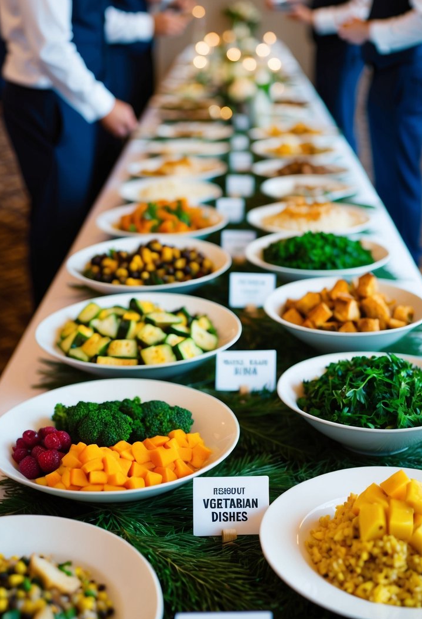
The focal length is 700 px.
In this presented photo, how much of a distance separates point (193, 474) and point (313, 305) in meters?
0.55

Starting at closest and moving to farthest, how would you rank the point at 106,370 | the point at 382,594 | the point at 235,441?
the point at 382,594 → the point at 235,441 → the point at 106,370

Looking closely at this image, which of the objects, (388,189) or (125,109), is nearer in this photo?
(125,109)

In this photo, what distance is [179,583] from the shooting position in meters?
0.77

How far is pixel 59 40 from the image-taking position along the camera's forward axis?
2.09 m

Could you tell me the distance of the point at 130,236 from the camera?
1791 mm

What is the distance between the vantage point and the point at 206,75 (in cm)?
458

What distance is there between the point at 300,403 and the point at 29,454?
39cm

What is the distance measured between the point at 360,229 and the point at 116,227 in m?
0.65

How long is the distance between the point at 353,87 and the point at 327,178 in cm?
241

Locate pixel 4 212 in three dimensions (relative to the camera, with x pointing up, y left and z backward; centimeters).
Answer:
(60, 128, -435)

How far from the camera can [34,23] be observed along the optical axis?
2.06 metres

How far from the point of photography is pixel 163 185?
2176mm

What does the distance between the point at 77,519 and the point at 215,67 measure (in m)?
4.43

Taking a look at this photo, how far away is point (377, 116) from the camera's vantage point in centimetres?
310

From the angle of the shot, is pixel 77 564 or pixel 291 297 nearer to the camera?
pixel 77 564

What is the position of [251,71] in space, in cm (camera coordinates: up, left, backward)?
(129, -22, -378)

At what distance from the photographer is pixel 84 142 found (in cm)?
245

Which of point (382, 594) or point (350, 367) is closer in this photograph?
point (382, 594)

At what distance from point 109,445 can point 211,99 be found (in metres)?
3.36

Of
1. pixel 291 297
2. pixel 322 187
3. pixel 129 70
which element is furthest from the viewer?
pixel 129 70

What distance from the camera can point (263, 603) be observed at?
2.45 ft

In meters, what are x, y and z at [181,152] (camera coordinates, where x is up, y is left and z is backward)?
(0.63, 0.12, -2.79)
